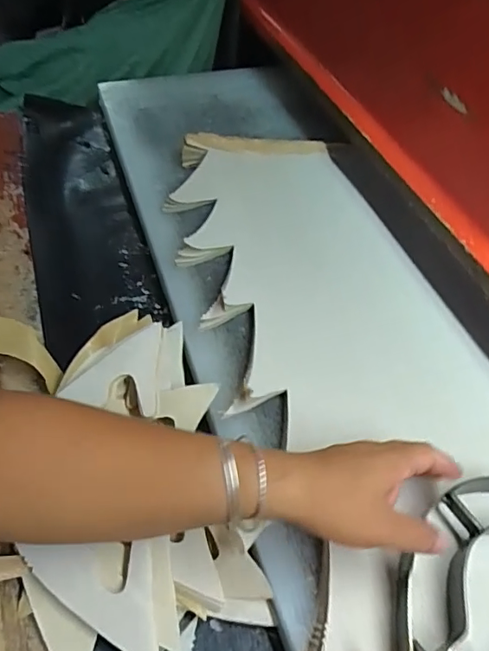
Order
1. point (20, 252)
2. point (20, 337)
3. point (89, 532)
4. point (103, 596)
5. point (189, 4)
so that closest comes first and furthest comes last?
point (89, 532), point (103, 596), point (20, 337), point (20, 252), point (189, 4)

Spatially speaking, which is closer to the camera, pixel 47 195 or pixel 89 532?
pixel 89 532

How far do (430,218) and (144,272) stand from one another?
0.330 m

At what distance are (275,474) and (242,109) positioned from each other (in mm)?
632

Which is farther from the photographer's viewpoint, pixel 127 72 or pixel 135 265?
pixel 127 72

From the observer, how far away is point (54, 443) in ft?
1.026

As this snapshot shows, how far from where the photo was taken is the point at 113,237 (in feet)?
2.092

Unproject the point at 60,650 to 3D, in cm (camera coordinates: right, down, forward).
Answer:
(-12.8, 22.6, 35.4)

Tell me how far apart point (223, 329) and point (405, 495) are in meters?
0.234

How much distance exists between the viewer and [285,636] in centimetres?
37.4

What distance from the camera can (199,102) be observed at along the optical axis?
79.4 centimetres

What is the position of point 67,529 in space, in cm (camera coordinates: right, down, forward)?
(-11.4, 13.0, 32.6)

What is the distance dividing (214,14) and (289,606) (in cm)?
84.5

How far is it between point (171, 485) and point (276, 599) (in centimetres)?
14.1

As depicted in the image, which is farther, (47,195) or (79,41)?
(79,41)

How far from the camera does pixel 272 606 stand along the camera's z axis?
0.391 m

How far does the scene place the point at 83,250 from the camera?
63.4cm

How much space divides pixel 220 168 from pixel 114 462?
0.466 metres

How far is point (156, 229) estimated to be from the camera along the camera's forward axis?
0.621 meters

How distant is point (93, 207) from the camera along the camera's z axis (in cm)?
69.0

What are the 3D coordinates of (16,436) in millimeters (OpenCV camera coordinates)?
(-138, 67, 306)

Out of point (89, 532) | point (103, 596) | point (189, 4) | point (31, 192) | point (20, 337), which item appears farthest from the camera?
point (189, 4)

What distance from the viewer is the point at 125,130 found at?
0.740 m
